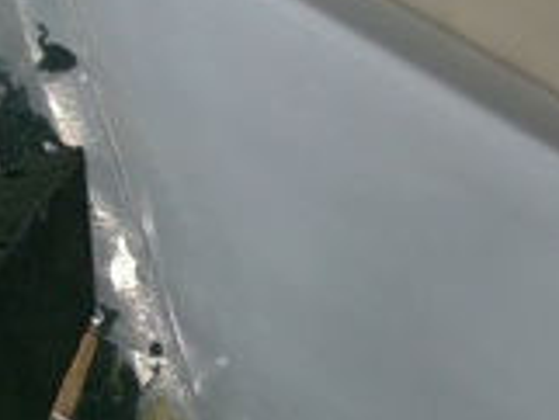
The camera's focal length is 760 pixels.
Estimate the distance from the camera to the surface at (53, 126). Answer in a sentence.

Looking through the camera, the surface at (53, 126) is about 19.8 cm away.

How far is the surface at (501, 404) from the surface at (178, 171)? Answer in a sentence.

distance from the surface at (501, 404) to the surface at (178, 171) is roughly 9.5 cm

how far away is the surface at (53, 126) from the surface at (12, 216)
Answer in a sentence.

The surface at (53, 126) lies at a distance from the surface at (12, 216) of about 12.5 cm.

the depth at the surface at (12, 216)? Answer in a sentence.

The distance from the camera to the surface at (12, 216) is 7.9 cm.

How much distance separates the camera from the surface at (206, 67)? Answer in a sentence.

The surface at (206, 67) appears at a camera distance of 21.4 cm.

